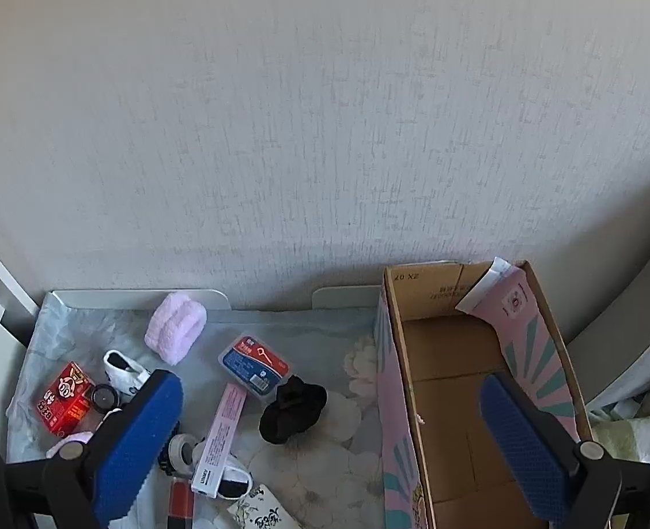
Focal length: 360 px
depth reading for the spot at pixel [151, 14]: 18 cm.
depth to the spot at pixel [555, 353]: 30 cm.
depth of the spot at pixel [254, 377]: 35 cm.
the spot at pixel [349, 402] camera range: 36 cm.
